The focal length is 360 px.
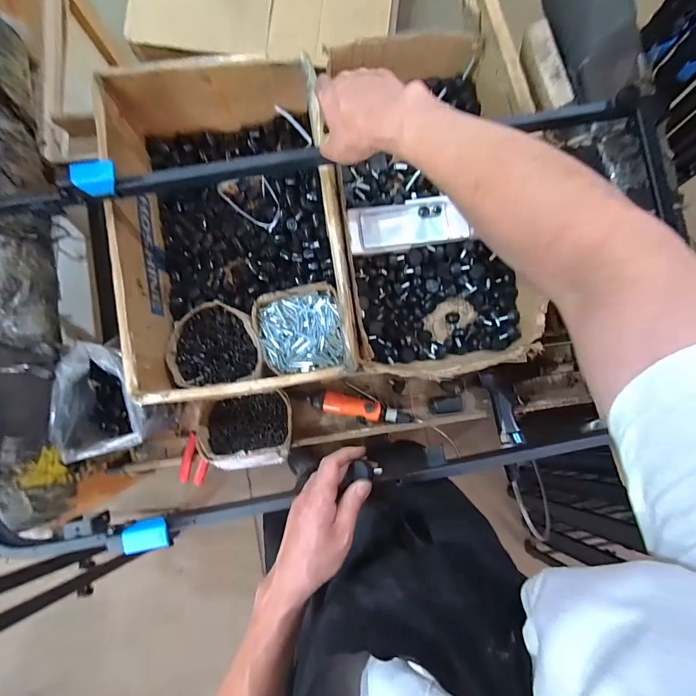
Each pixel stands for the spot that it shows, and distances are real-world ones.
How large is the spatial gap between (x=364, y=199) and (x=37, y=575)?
3.145ft

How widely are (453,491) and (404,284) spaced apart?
0.425 meters

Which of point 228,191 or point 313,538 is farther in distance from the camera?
point 228,191

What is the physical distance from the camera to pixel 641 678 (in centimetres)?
14.9

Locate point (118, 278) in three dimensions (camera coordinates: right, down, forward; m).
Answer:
(-0.342, -0.103, 0.533)

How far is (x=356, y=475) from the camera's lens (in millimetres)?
422

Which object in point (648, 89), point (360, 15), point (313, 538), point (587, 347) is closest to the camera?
point (587, 347)

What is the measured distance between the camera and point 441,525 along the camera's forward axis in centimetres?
54.6

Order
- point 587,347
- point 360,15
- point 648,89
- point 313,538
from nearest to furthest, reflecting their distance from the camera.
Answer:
point 587,347
point 313,538
point 648,89
point 360,15

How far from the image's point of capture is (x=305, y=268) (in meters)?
0.689

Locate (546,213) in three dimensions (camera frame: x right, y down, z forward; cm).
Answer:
(14.5, -9.8, 26.1)

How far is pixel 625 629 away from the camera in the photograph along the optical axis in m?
0.165

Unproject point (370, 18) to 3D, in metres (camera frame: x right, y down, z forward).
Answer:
(0.084, -1.261, 1.369)

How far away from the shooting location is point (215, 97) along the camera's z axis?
0.616 m

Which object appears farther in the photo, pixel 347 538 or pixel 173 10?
pixel 173 10

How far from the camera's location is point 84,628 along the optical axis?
1.315 metres

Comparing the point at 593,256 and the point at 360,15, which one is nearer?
the point at 593,256

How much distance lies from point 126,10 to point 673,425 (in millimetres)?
2097

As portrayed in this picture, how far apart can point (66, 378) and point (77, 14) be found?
0.899 metres

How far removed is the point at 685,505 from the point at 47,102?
3.700 ft

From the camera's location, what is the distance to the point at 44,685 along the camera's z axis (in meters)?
1.278

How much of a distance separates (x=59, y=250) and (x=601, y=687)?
41.53 inches

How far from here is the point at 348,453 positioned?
428mm
